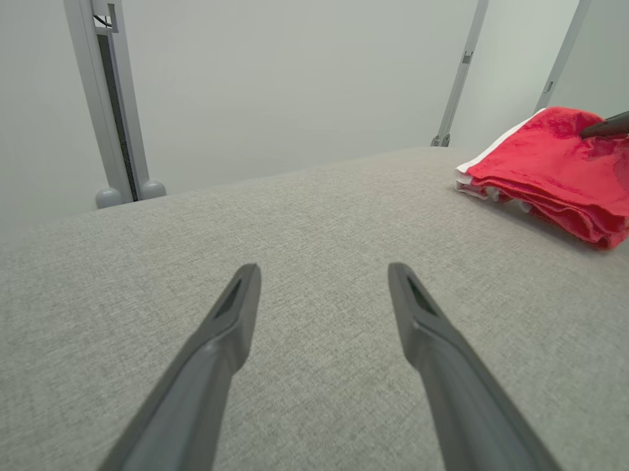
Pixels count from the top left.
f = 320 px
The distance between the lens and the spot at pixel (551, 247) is 0.255 meters.
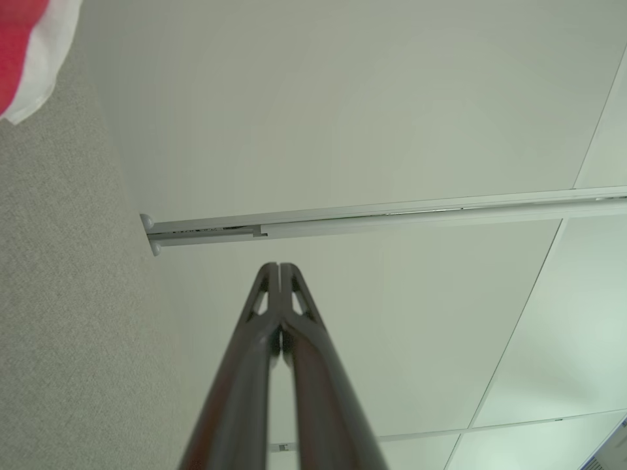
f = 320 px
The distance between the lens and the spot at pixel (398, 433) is 1.285 meters.
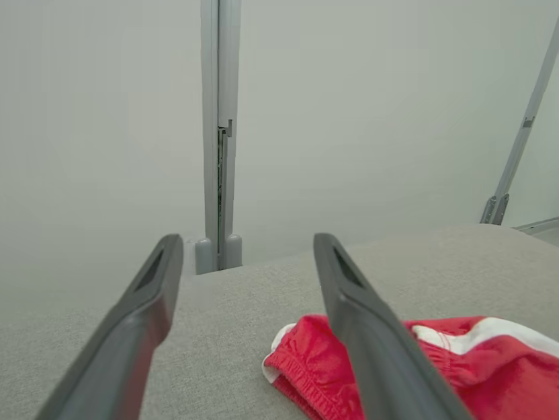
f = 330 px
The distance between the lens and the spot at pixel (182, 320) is 0.330 meters.
